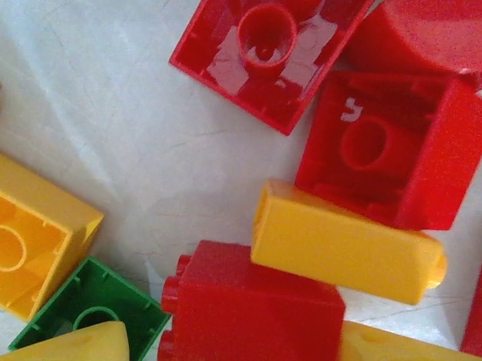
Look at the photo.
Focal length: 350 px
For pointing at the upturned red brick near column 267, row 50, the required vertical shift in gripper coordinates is up.
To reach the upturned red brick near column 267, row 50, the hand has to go right.
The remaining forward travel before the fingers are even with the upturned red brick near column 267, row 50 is 2.7 cm.
